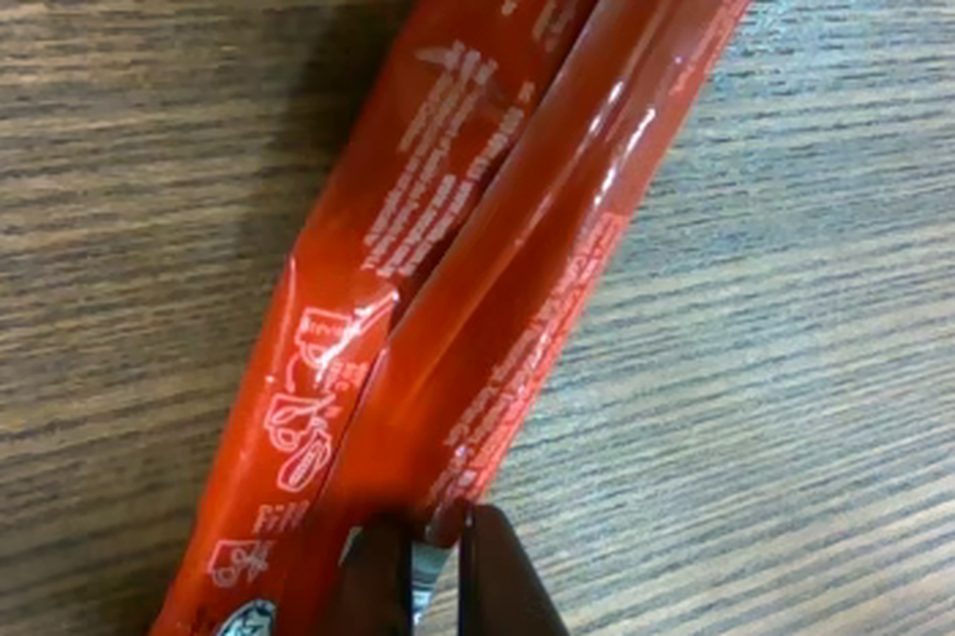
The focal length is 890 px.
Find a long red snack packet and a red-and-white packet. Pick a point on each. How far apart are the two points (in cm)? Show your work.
Long red snack packet: pixel (481, 47), depth ≈ 7.7 cm
Red-and-white packet: pixel (525, 116), depth ≈ 7.9 cm
Gap in the image plane ≈ 0.7 cm
Depth gap = 7.9 − 7.7 = 0.2 cm
Distance = √(gap in the image plane² + depth gap²) = √(0.7² + 0.2²) = 0.7 cm
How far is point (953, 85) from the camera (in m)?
0.112
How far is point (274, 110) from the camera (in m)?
0.076
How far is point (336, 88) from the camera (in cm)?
7.8
